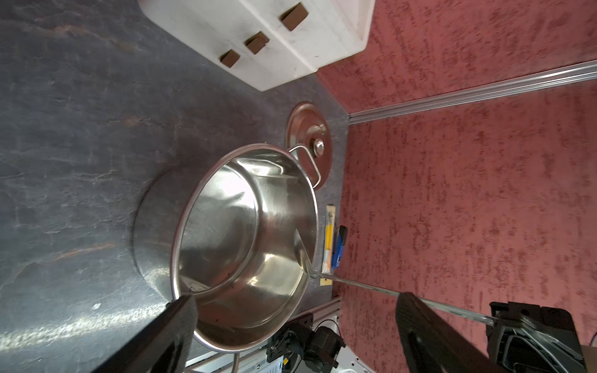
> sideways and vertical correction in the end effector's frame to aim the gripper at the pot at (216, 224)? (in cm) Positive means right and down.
-16.0, 16.7
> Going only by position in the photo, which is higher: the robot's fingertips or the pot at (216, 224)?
the pot at (216, 224)
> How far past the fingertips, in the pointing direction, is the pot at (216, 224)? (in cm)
27.9
